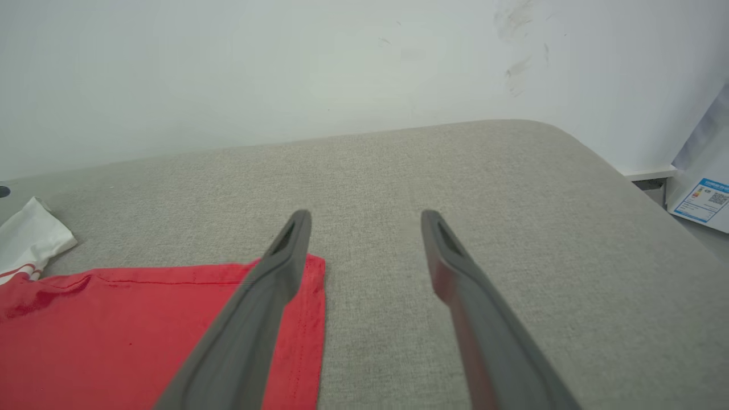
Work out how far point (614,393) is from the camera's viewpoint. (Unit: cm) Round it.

15 cm

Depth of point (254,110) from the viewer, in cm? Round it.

54 cm

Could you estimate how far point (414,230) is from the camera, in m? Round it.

0.25 m

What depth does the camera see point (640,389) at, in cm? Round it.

15 cm

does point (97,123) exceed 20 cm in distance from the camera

yes

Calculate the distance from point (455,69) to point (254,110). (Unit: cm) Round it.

39 cm

